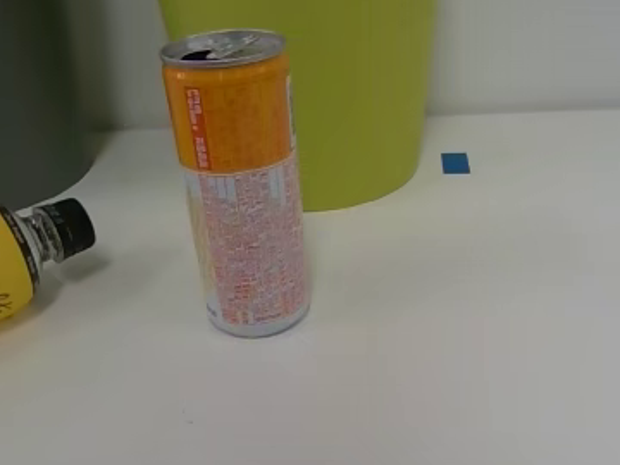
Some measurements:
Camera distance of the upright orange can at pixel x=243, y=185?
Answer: It's roughly 28.3cm from the lens.
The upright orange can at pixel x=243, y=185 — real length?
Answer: Probably 13.8cm.
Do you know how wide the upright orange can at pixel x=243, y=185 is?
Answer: I'd estimate 4.9cm.
